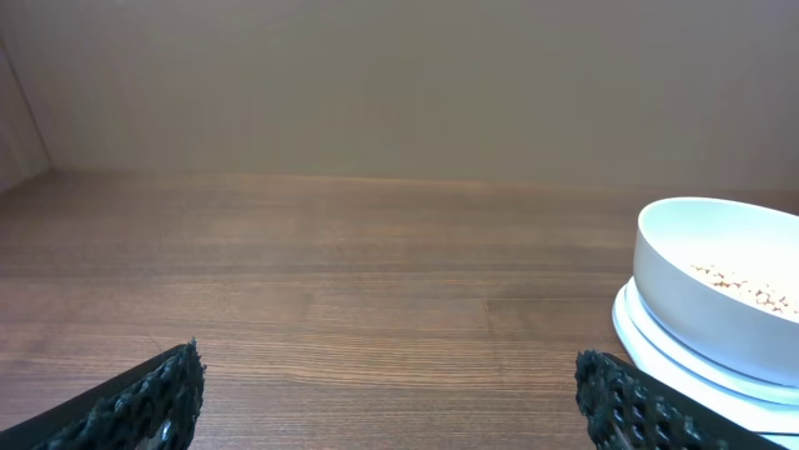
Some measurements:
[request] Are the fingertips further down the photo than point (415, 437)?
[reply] No.
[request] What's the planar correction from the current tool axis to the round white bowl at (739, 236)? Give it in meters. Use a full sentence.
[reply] In the tool frame, pointing the fingers straight at the round white bowl at (739, 236) calls for a shift of 0.291m to the right and 0.087m down.
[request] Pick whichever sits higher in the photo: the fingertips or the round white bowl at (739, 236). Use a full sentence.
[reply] The round white bowl at (739, 236) is higher in the photo.
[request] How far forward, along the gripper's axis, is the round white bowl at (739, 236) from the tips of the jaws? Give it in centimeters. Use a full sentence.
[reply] Ignoring sideways offset, the round white bowl at (739, 236) is ahead of the fingertips along the tool axis by 23.5cm.
